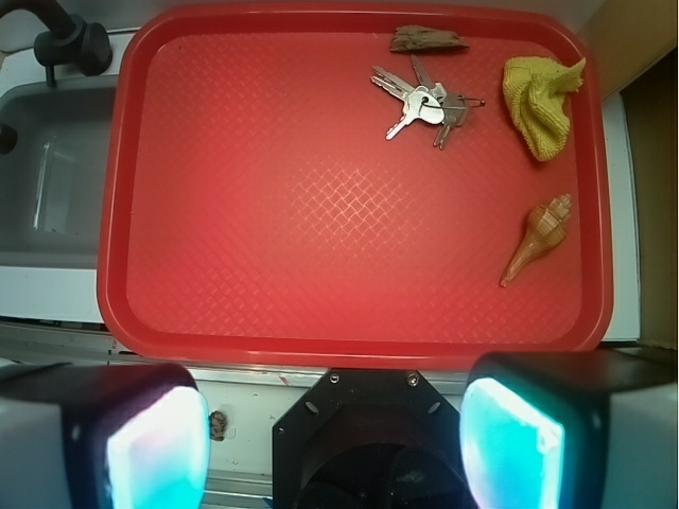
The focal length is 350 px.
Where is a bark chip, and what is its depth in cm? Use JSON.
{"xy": [427, 40], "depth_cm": 28.3}
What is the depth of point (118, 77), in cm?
30.6
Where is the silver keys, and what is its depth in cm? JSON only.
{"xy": [424, 104], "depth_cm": 28.7}
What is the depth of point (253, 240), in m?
0.28
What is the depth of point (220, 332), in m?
0.28
